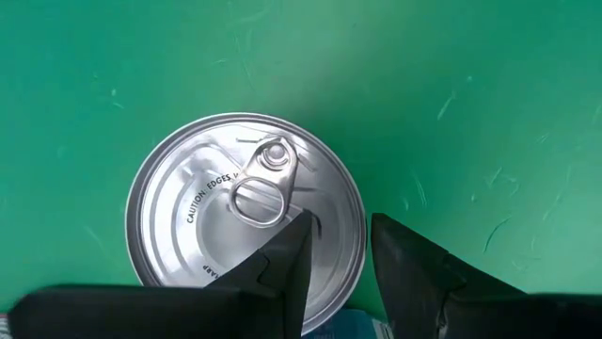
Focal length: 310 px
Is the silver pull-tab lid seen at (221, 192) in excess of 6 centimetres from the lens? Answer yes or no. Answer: yes
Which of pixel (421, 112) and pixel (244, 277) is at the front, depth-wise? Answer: pixel (244, 277)
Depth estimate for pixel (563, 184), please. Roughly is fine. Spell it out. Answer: thirteen centimetres
